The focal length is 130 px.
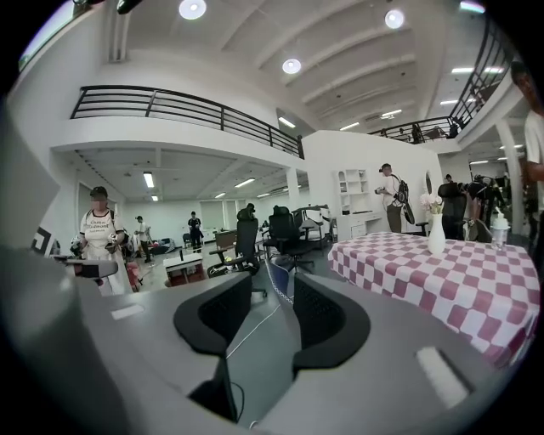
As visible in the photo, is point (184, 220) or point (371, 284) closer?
point (371, 284)

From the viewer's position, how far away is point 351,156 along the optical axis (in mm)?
2795

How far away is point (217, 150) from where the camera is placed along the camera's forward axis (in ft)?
6.569

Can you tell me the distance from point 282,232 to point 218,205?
131.75 inches

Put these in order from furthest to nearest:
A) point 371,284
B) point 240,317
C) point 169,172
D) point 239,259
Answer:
point 169,172 > point 239,259 > point 371,284 > point 240,317

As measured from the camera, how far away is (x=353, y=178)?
8.925 ft

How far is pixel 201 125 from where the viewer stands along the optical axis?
189.5cm

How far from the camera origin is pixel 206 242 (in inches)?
166.45

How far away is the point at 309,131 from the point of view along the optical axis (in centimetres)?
462.3

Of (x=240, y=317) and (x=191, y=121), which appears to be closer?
(x=240, y=317)

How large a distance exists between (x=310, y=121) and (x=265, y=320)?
19.816 ft

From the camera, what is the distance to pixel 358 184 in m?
2.716

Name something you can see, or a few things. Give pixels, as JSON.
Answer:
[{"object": "white vase", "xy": [436, 234]}, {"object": "table", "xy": [425, 271]}]

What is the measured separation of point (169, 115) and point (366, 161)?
14.033 ft

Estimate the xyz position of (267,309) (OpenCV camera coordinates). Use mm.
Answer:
(-47, 1022, 1152)

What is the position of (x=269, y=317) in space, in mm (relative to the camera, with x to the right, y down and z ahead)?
(-19, 1018, 1035)

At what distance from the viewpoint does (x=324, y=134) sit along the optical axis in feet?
10.391

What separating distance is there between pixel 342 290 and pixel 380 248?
33.49 inches
